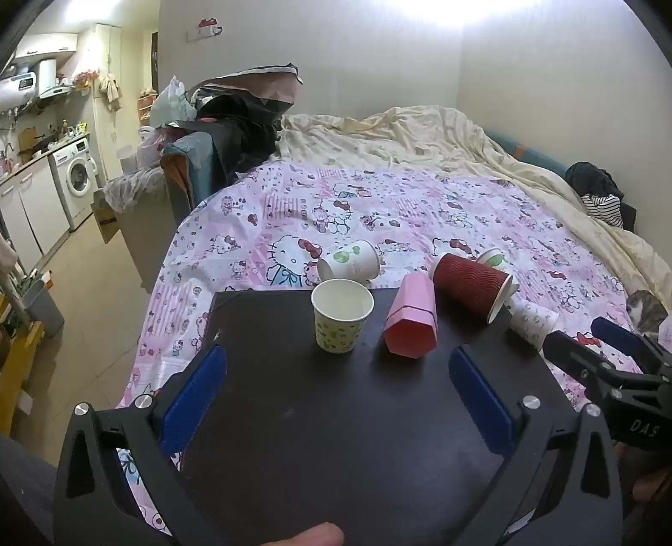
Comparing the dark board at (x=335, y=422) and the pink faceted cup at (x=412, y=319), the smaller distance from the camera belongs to the dark board.
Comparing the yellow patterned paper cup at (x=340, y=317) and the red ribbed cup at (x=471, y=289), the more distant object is the red ribbed cup.
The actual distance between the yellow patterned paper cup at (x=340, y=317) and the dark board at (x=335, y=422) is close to 12 centimetres.
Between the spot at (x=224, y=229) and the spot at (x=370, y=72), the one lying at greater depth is the spot at (x=370, y=72).
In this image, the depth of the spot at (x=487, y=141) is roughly 120 centimetres.
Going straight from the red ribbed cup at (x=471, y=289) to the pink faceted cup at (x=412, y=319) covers 14 centimetres.
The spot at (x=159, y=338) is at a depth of 32 centimetres.
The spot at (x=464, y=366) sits 9 centimetres from the camera.
